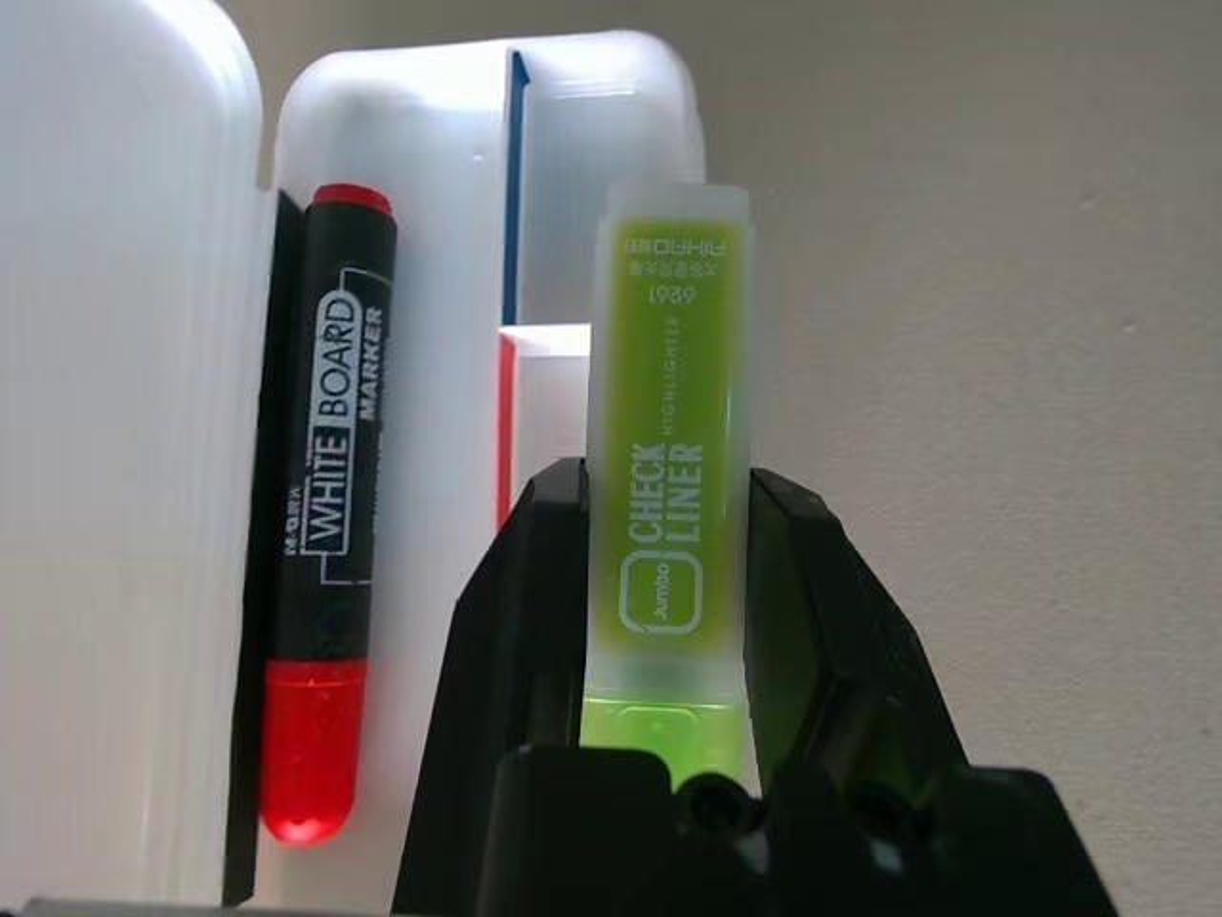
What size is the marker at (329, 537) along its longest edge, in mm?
About 126 mm.
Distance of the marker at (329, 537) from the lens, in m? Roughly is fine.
About 0.14 m.
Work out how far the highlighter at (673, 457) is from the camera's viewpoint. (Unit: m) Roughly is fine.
About 0.11 m.
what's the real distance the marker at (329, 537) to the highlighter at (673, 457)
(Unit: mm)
About 71 mm.
